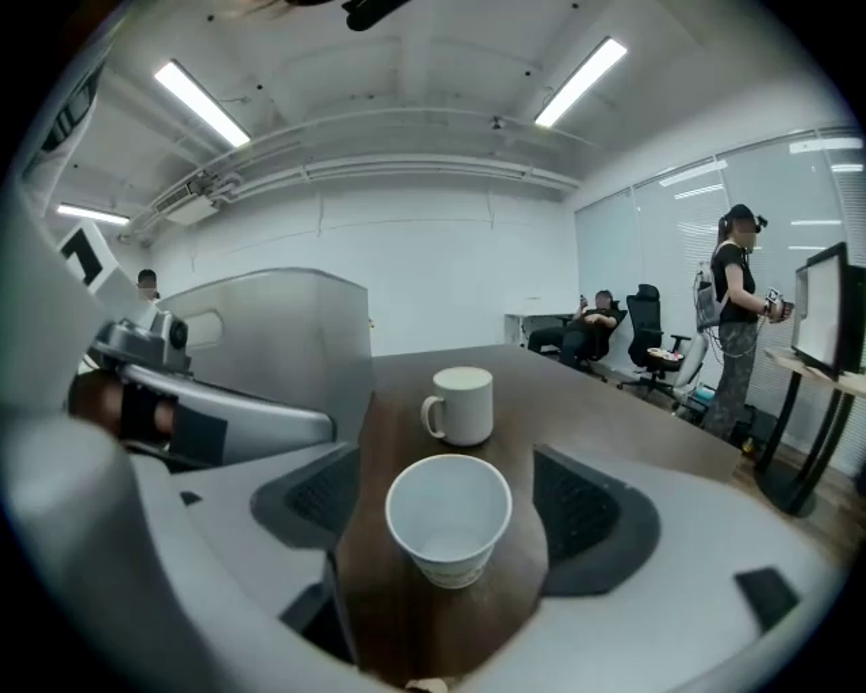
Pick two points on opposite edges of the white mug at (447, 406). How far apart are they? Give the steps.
Physical size ~ 9.8 cm
Endpoints: (421, 406), (493, 406)
Apparent size = 493 - 421 = 72 px
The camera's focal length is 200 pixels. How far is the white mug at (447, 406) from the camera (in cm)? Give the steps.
Depth = focal length * physical size / apparent size = 200 * 9.8 / 72 = 27.2 cm
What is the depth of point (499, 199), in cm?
267.3
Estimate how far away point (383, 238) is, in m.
2.558
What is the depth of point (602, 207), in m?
2.050
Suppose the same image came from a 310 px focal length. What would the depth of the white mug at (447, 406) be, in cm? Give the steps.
Depth = focal length * physical size / apparent size = 310 * 9.8 / 72 = 42.2 cm
